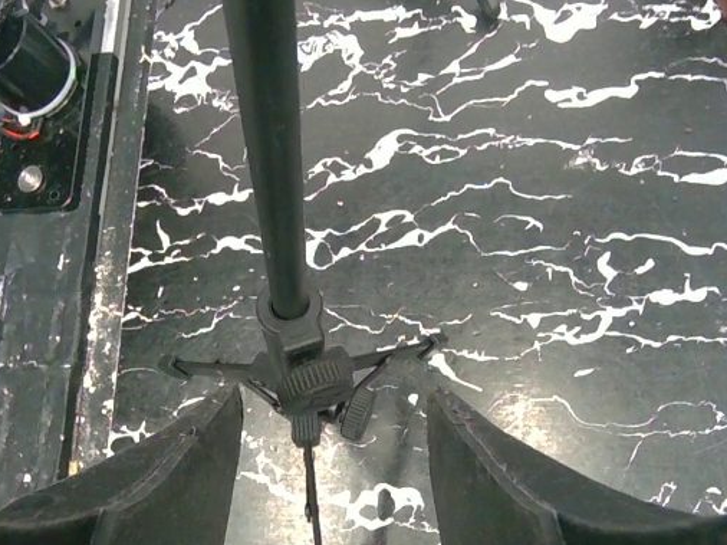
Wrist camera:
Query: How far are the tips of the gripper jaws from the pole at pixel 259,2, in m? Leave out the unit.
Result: 0.098
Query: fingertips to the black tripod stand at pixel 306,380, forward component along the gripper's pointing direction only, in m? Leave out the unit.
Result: 0.007
